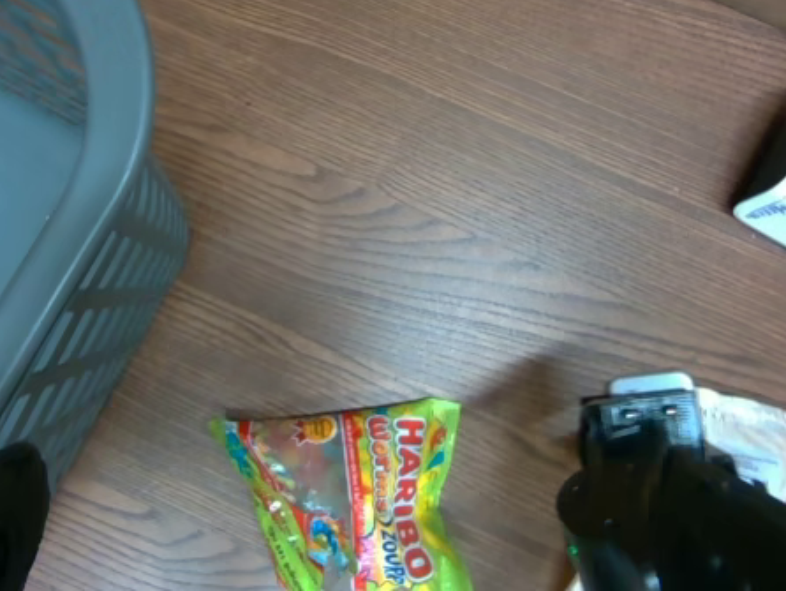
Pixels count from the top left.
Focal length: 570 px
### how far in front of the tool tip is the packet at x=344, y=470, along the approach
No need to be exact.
9 inches

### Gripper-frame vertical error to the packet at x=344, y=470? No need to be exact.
down by 9 inches

